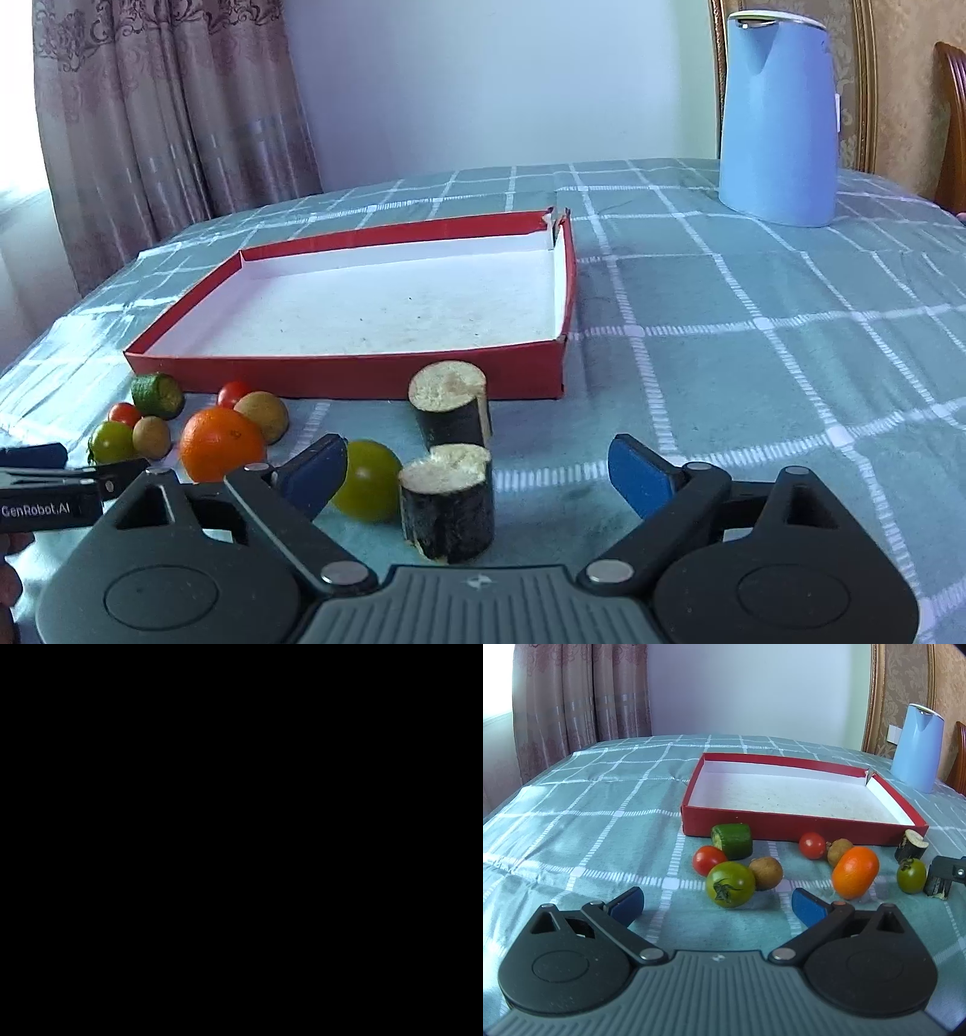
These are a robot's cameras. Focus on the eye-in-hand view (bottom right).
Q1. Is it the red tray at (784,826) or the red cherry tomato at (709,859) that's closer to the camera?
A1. the red cherry tomato

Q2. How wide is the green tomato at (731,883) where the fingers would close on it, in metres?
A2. 0.03 metres

